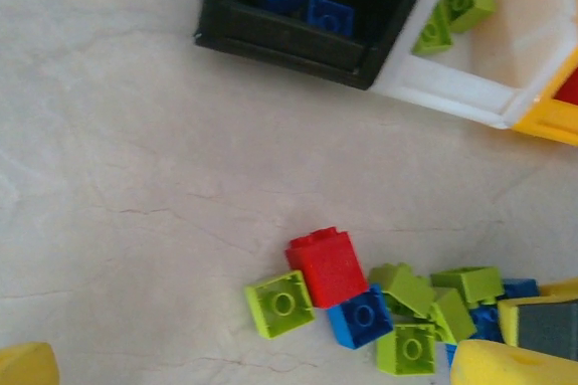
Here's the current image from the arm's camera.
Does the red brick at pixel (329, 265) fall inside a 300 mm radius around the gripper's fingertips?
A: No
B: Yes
B: Yes
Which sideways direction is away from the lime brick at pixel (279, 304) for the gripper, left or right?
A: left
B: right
A: left
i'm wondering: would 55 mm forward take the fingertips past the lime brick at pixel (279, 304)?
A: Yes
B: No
B: No
